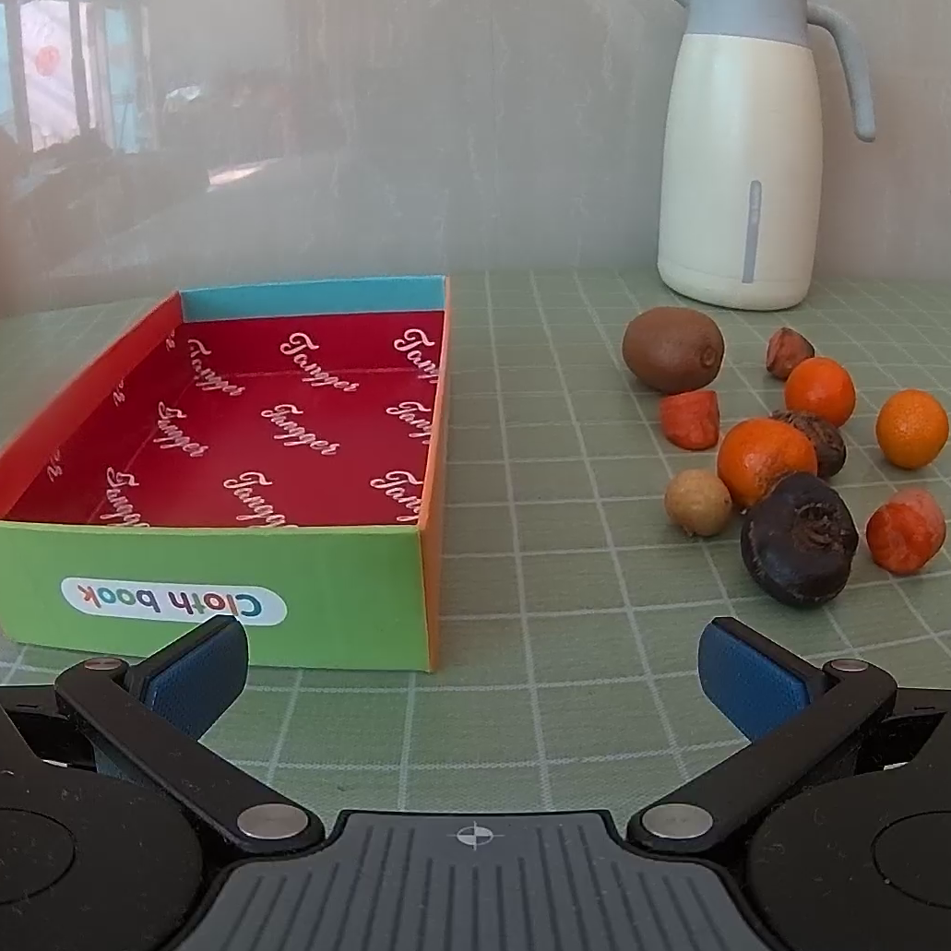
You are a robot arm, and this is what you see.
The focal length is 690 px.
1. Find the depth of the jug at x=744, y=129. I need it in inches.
16.5in
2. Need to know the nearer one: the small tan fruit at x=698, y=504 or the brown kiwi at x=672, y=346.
the small tan fruit
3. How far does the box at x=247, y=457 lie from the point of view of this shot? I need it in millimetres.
313mm
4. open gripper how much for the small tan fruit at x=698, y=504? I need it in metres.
0.027m
